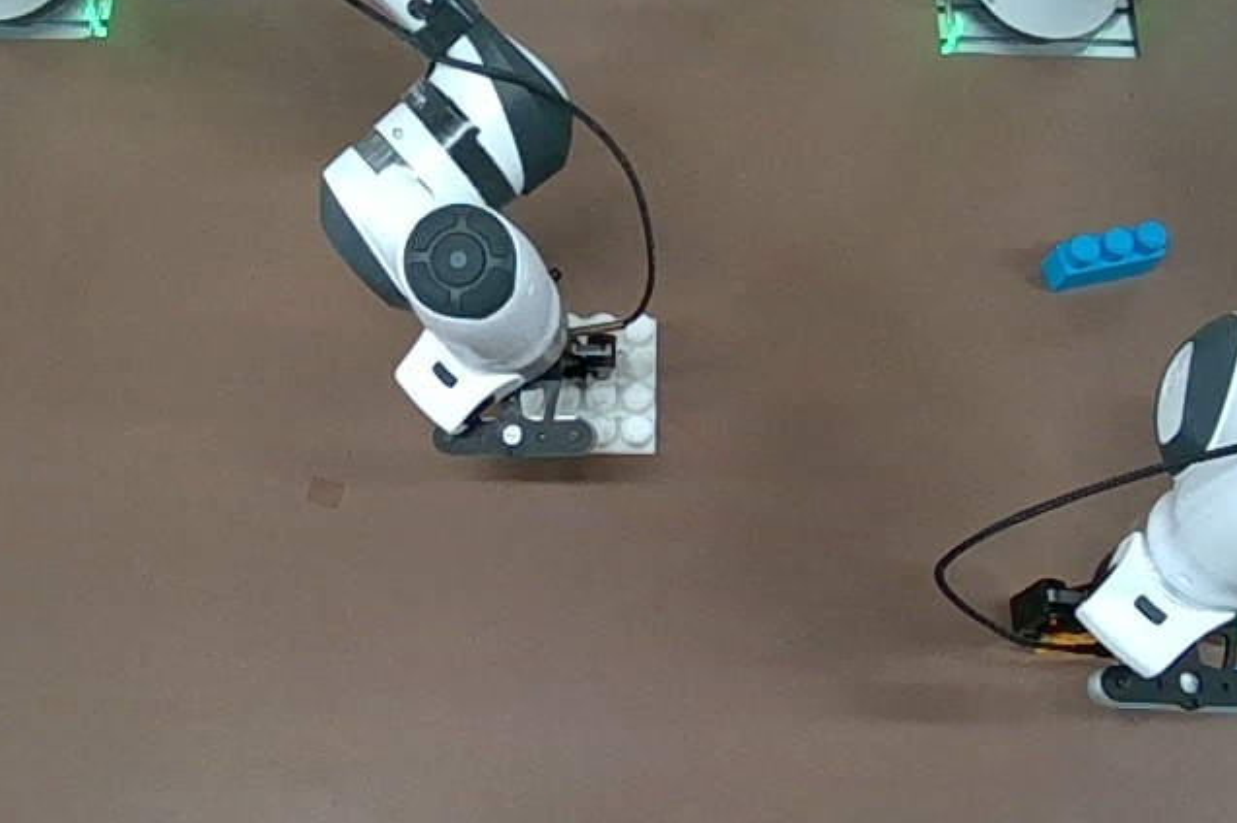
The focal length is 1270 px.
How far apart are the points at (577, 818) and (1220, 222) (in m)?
0.816
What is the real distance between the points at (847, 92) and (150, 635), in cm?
83.2
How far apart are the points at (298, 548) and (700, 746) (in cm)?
37.9
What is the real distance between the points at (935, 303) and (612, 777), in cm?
52.5
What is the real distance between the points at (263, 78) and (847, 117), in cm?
57.5
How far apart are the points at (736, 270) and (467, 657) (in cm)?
44.0
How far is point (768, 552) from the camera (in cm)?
109.2
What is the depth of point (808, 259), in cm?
118.6
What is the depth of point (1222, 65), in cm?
125.0
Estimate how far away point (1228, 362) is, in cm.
77.1
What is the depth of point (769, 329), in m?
1.162
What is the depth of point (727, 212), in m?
1.200
